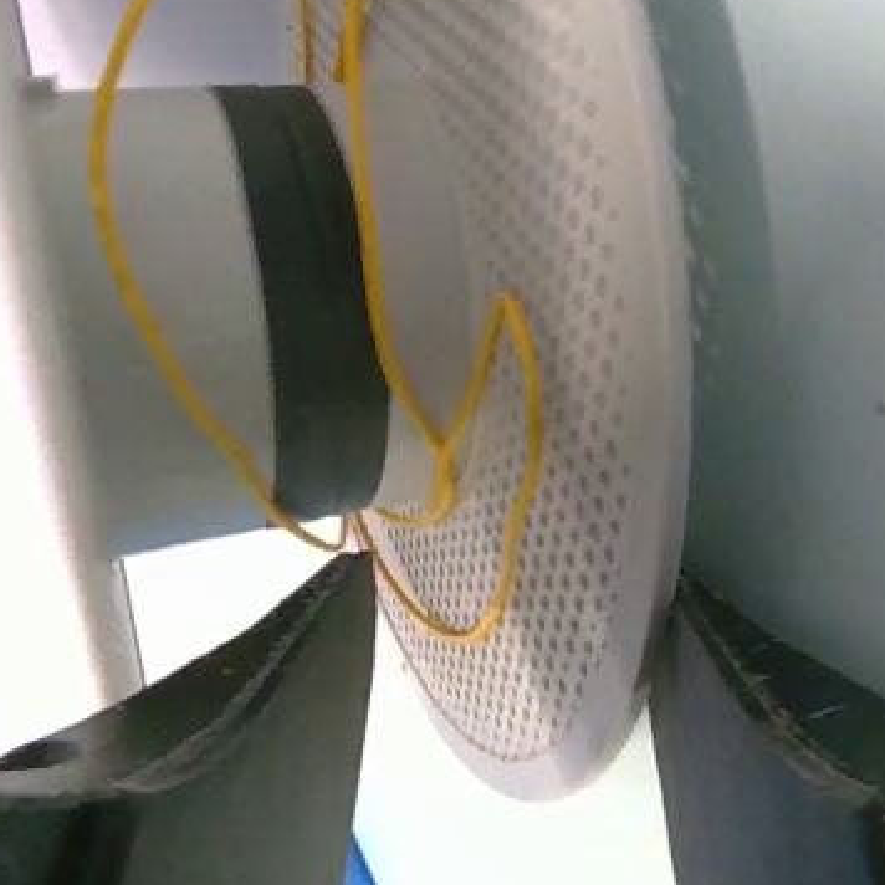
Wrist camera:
Camera-to-round pale spool located at (185, 311) range, in cm? Answer: 13.2 centimetres
Is the round pale spool located at (185, 311) on the gripper's right or left side? Answer: left
